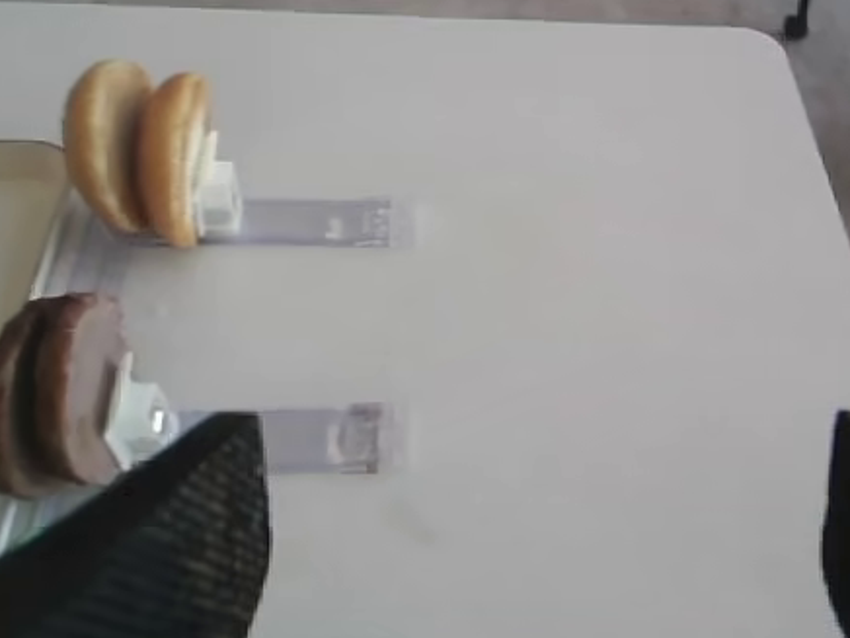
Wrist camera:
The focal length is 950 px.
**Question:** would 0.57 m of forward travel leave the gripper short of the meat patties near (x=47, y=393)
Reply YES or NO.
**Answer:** NO

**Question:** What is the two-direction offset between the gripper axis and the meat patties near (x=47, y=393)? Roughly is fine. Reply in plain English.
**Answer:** The in-plane displacement from the gripper axis to the meat patties near (x=47, y=393) amounts to 20 cm to the left and 12 cm down.

